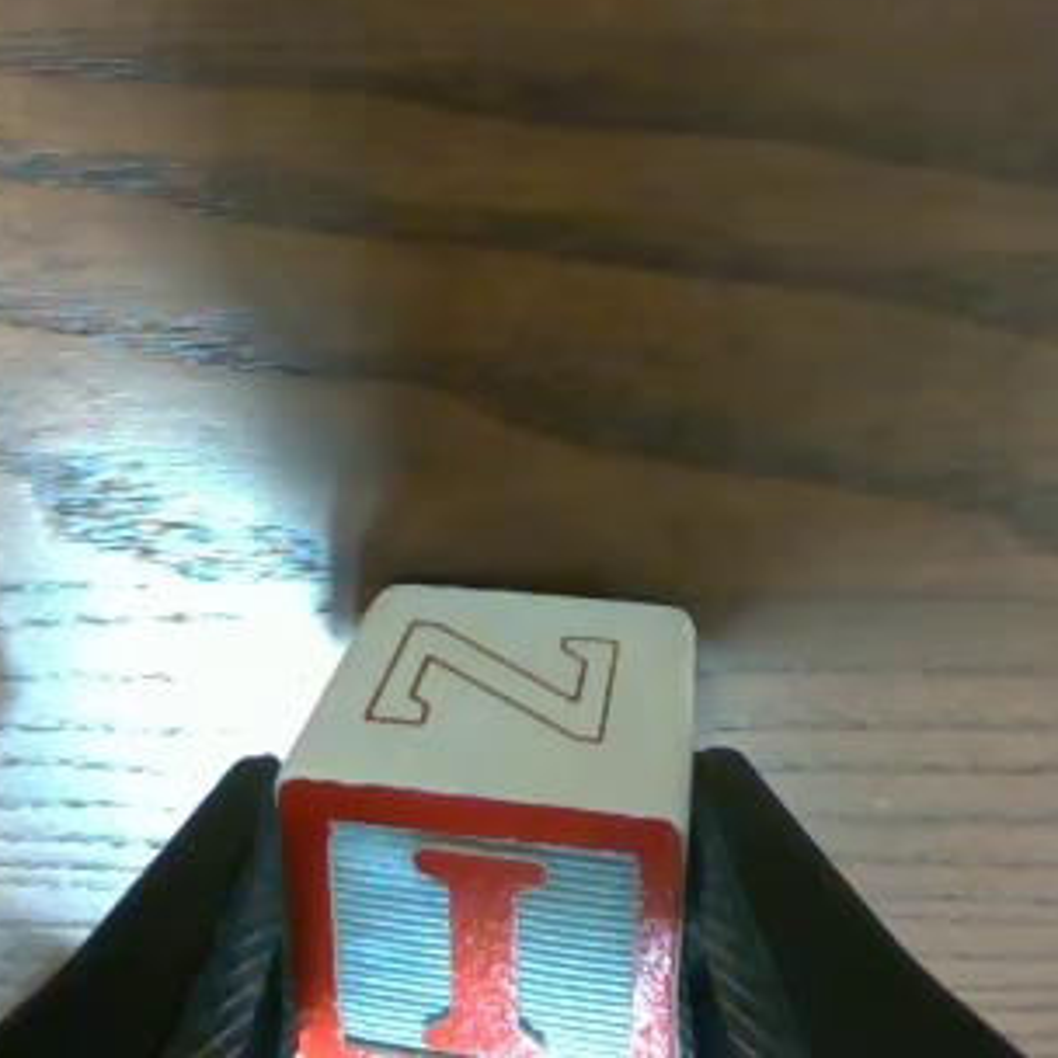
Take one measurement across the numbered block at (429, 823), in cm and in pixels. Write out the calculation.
True span ≈ 2.9 cm
Opposite edges: (283, 823), (683, 823)
Span in the image = 683 - 283 = 400 px
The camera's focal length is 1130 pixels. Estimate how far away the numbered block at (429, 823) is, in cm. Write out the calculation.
Distance from the camera = focal length * true span / span in the image = 1130 * 2.9 / 400 = 8.2 cm
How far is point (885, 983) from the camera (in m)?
0.059
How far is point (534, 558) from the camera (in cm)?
10.8
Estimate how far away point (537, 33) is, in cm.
9.4
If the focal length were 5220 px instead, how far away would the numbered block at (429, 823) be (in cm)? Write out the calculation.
Distance from the camera = focal length * true span / span in the image = 5220 * 2.9 / 400 = 37.8 cm
